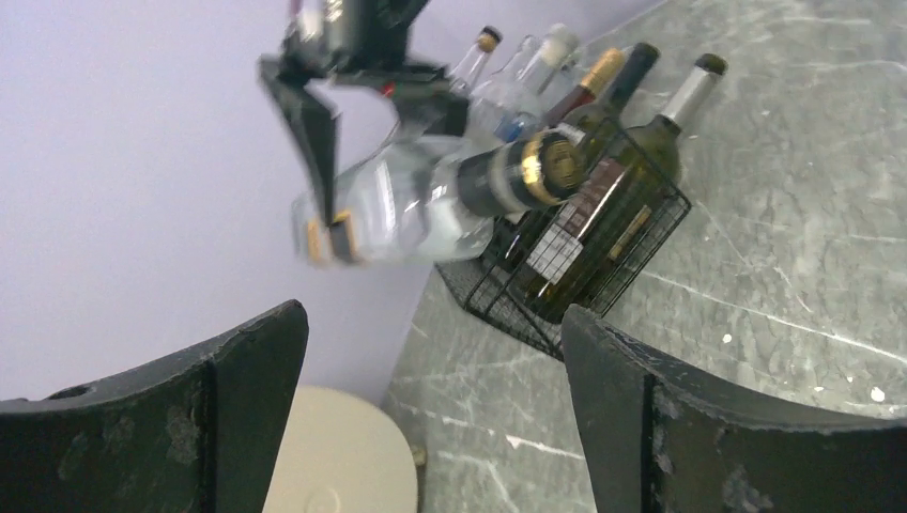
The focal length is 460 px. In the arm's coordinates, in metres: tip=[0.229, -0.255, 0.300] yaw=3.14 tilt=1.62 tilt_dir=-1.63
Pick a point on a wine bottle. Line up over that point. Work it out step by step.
Wine bottle: pixel (578, 255)
Spot straight below the gripper: (783, 500)
Offset right in the image ≈ -0.061 m
Offset up in the image ≈ 0.213 m
Image right, in the arm's axes = (cos(yaw), sin(yaw)) = (cos(3.14), sin(3.14)) = (-1.000, 0.002)
Image up, in the arm's axes = (-sin(yaw), cos(yaw)) = (-0.002, -1.000)
Move = offset right * image right + offset up * image up = -0.061 * (-1.000, 0.002) + 0.213 * (-0.002, -1.000) = (0.061, -0.213) m
Target = tip + move = (0.229, -0.255) + (0.061, -0.213) = (0.290, -0.468) m
Distance to move = sqrt(0.061^2 + (-0.213)^2) = 0.222 m
Lined up before moving (within 0.02 m)? 0.222 >= 0.02, so no
